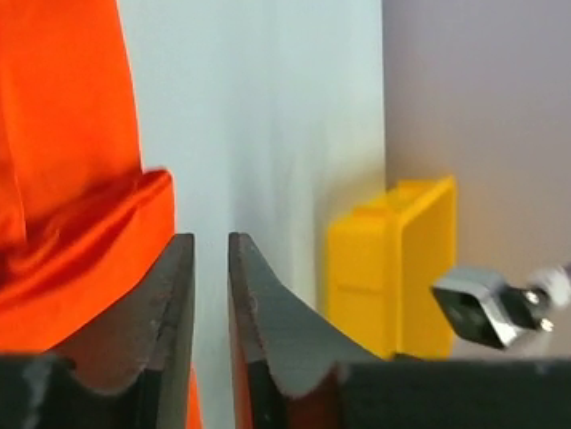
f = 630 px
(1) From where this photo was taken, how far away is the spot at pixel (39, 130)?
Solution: 21 centimeters
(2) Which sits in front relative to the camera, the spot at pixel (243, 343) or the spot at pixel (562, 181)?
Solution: the spot at pixel (243, 343)
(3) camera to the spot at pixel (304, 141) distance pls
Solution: 47 centimeters
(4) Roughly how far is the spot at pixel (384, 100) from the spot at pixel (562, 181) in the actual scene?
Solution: 20 centimeters
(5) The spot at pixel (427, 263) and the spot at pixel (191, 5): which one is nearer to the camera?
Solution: the spot at pixel (191, 5)
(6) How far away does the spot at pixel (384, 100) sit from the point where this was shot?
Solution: 70 centimeters
